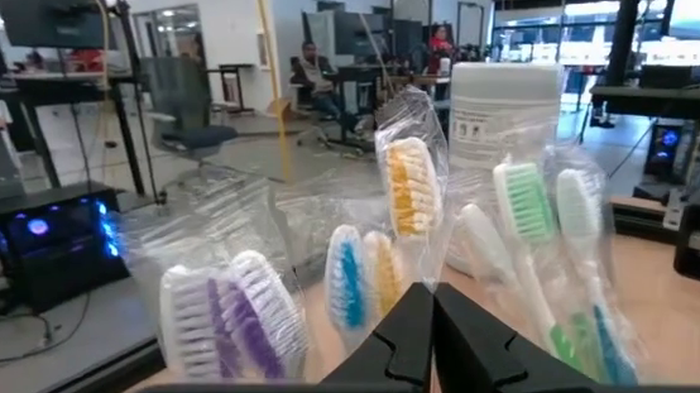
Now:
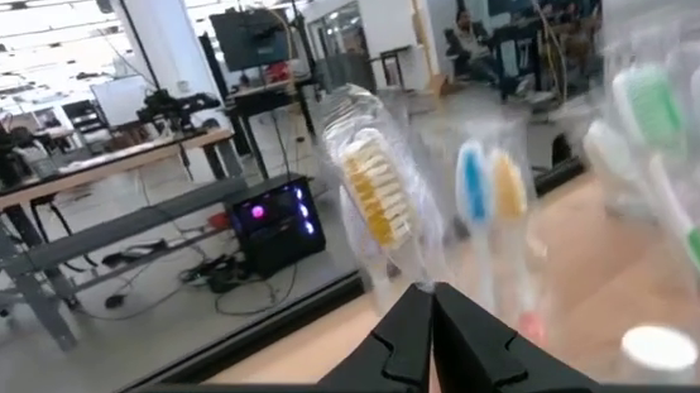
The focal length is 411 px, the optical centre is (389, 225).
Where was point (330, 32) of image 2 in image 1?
[161, 30]
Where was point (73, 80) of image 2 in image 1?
out of view
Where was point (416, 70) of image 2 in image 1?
[257, 90]
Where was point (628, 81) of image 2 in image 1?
[507, 174]
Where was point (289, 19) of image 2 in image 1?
[109, 3]
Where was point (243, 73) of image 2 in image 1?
[33, 51]
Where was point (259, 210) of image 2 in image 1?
[40, 225]
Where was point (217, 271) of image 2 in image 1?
out of view
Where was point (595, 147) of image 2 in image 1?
[469, 230]
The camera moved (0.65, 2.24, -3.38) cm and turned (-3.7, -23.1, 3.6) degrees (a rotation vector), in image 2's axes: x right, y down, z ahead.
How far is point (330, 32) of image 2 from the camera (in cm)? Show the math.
Same point in image 1: (161, 30)
Lens distortion: small
With the camera's turn undone = (161, 30) rotated by (3.7, 23.1, -3.6) degrees = (332, 32)
Shift in x = 332 - 330 = 2 px, too small to triangulate
Estimated depth ≈ 590.1 cm
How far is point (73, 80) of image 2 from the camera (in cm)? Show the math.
Same point in image 1: out of view, so can't triangulate
Estimated depth ≈ 369.8 cm
